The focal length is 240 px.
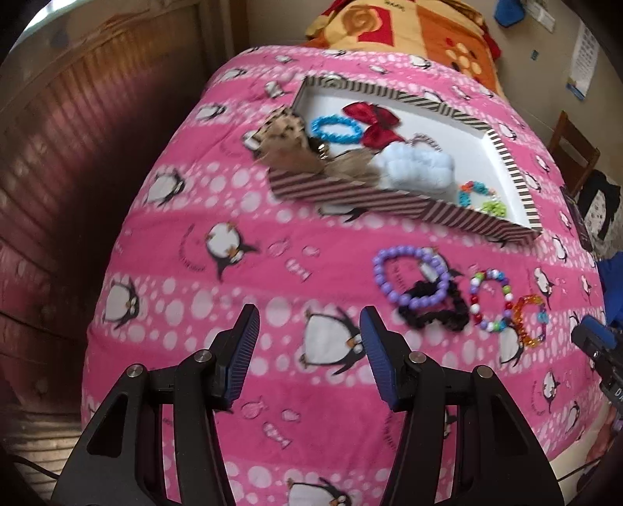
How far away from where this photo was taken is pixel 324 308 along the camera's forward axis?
0.557 feet

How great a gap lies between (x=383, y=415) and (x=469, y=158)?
0.324 m

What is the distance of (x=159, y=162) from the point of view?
0.724 ft

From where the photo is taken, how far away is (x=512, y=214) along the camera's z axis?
224mm

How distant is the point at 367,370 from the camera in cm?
15.1

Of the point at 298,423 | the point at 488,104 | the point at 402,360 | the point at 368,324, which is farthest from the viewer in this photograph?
the point at 488,104

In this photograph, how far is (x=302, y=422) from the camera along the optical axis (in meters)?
0.133

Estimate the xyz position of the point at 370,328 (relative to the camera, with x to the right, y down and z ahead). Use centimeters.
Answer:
(2.7, 3.2, 9.9)

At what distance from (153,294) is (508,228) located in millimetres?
335

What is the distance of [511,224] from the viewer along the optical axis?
17.4 centimetres

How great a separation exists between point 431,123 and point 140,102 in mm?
472

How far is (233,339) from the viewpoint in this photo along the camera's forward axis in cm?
8.7

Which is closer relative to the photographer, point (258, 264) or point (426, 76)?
point (258, 264)

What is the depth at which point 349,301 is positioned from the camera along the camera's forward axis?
0.566 feet

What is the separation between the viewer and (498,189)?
9.45 inches

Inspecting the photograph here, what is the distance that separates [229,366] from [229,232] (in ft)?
0.451

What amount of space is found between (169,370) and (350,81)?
0.363m

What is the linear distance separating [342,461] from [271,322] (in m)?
0.116

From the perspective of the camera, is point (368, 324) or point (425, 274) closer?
point (368, 324)

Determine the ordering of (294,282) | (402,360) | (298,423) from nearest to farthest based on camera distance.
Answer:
1. (402,360)
2. (298,423)
3. (294,282)

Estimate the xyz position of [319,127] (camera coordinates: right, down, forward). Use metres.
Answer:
(0.012, -0.150, 0.254)

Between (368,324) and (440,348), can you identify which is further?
(440,348)

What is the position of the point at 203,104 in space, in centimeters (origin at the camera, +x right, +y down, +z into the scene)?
(-15.1, -21.5, 26.9)
